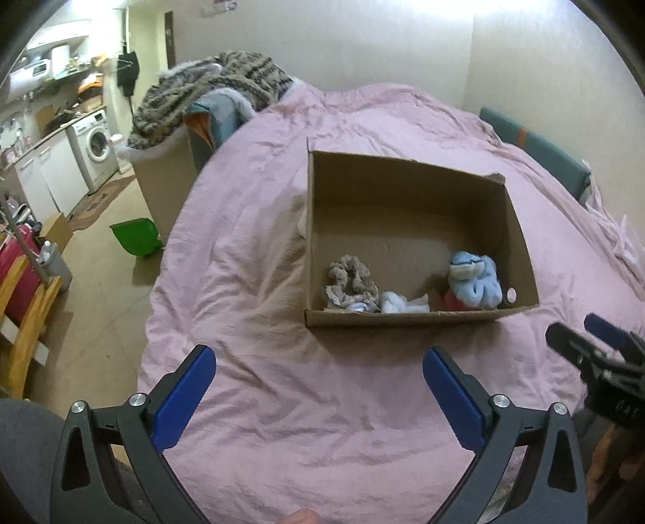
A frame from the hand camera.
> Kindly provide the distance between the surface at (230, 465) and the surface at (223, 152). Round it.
Best guess: 54 cm.
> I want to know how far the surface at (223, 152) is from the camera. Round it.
Roughly 46 cm.
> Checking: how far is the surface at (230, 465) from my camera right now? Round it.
About 17 cm.
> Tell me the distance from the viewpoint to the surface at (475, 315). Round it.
22 cm.
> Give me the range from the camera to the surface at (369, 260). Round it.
Around 32 cm.
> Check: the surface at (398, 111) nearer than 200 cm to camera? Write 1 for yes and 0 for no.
1
